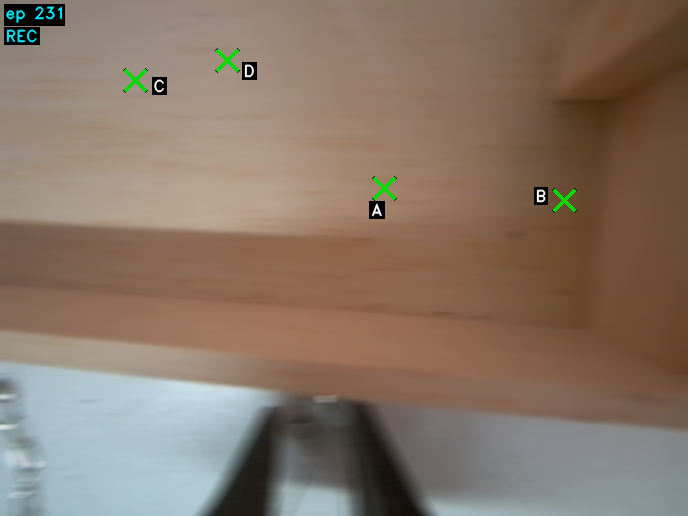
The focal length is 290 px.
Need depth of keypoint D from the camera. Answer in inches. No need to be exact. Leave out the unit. 3
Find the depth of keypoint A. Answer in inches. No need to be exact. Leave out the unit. 3
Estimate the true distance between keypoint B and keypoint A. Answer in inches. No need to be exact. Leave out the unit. 2
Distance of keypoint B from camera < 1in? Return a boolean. false
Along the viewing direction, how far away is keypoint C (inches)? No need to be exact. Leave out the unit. 3
